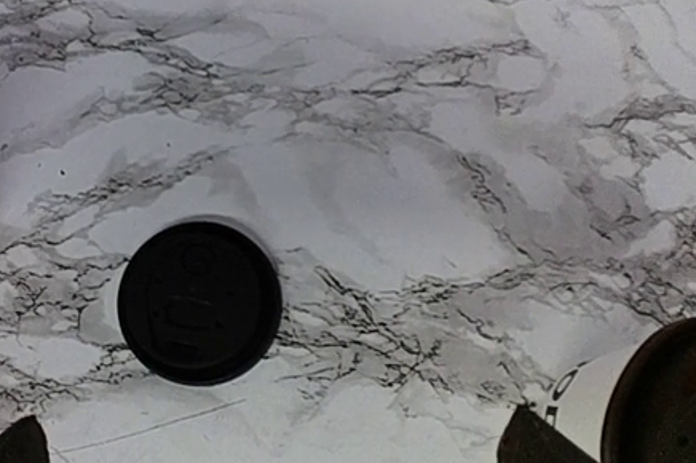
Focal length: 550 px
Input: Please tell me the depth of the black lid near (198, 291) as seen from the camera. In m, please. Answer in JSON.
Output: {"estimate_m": 0.277}
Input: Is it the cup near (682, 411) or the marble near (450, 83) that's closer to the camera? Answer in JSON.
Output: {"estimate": "cup"}
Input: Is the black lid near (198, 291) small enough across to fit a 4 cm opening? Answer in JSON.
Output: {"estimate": false}
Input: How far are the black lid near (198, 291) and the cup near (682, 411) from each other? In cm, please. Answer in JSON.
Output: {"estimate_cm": 22.6}
